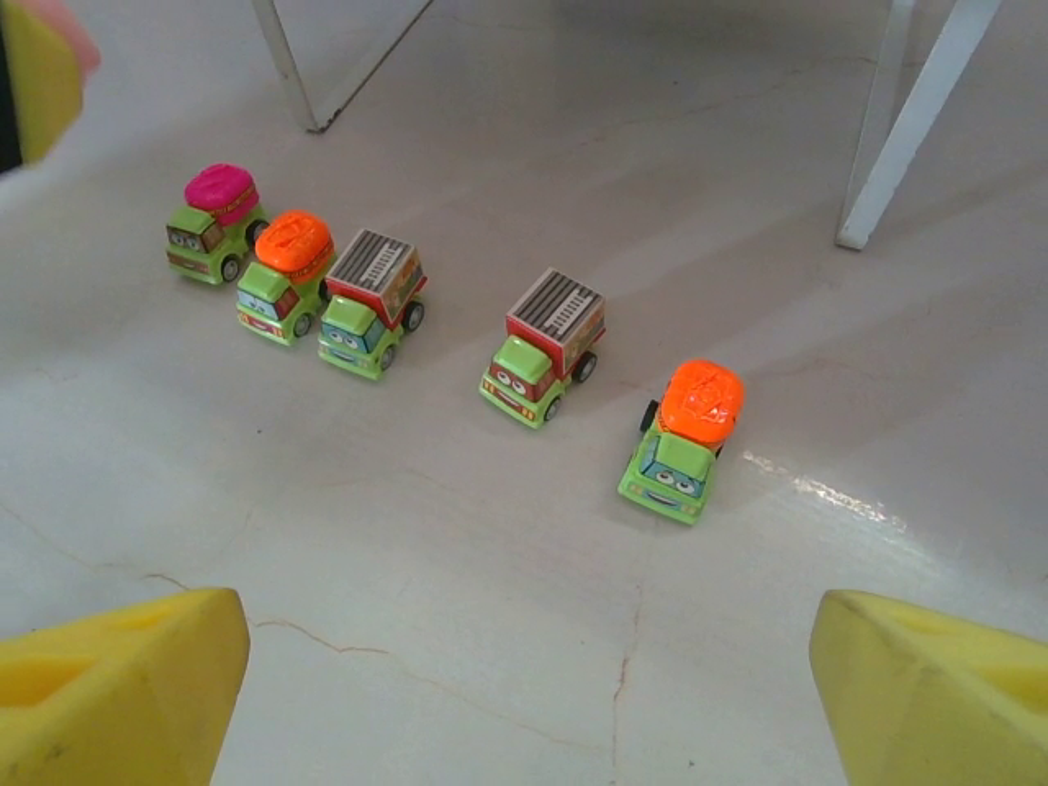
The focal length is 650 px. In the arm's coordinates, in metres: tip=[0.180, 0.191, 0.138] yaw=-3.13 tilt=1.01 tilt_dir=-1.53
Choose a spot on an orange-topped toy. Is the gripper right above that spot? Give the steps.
Orange-topped toy: pixel (282, 293)
Spot straight below the gripper: (548, 707)
Offset right in the picture ≈ -0.106 m
Offset up in the picture ≈ 0.149 m
Picture right, in the arm's axes = (cos(yaw), sin(yaw)) = (cos(-3.13), sin(-3.13)) = (-1.000, -0.012)
Picture up, in the arm's axes = (-sin(yaw), cos(yaw)) = (0.012, -1.000)
Move = offset right × picture right + offset up × picture up = -0.106 × (-1.000, -0.012) + 0.149 × (0.012, -1.000) = (0.108, -0.148) m
Goal = tip + move = (0.180, 0.191) + (0.108, -0.148) = (0.288, 0.043) m
Distance to move = √(0.108² + (-0.148)²) = 0.183 m
Lined up (within 0.02 m)? 0.183 ≥ 0.02, so no
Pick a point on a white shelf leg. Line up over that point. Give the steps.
White shelf leg: pixel (878, 172)
Spot straight below the gripper: (548, 707)
Offset right in the picture ≈ 0.133 m
Offset up in the picture ≈ 0.184 m
Picture right, in the arm's axes = (cos(yaw), sin(yaw)) = (cos(-3.13), sin(-3.13)) = (-1.000, -0.012)
Picture up, in the arm's axes = (-sin(yaw), cos(yaw)) = (0.012, -1.000)
Move = offset right × picture right + offset up × picture up = 0.133 × (-1.000, -0.012) + 0.184 × (0.012, -1.000) = (-0.131, -0.186) m
Goal = tip + move = (0.180, 0.191) + (-0.131, -0.186) = (0.049, 0.005) m
Distance to move = √((-0.131)² + (-0.186)²) = 0.228 m
Lined up already (within 0.02 m)? 0.228 ≥ 0.02, so no
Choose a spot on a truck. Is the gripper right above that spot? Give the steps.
Truck: pixel (554, 326)
Spot straight below the gripper: (548, 707)
Offset right in the picture ≈ 0.004 m
Offset up in the picture ≈ 0.121 m
Picture right, in the arm's axes = (cos(yaw), sin(yaw)) = (cos(-3.13), sin(-3.13)) = (-1.000, -0.012)
Picture up, in the arm's axes = (-sin(yaw), cos(yaw)) = (0.012, -1.000)
Move = offset right × picture right + offset up × picture up = 0.004 × (-1.000, -0.012) + 0.121 × (0.012, -1.000) = (-0.003, -0.121) m
Goal = tip + move = (0.180, 0.191) + (-0.003, -0.121) = (0.177, 0.070) m
Distance to move = √((-0.003)² + (-0.121)²) = 0.121 m
Lined up (within 0.02 m)? 0.121 ≥ 0.02, so no
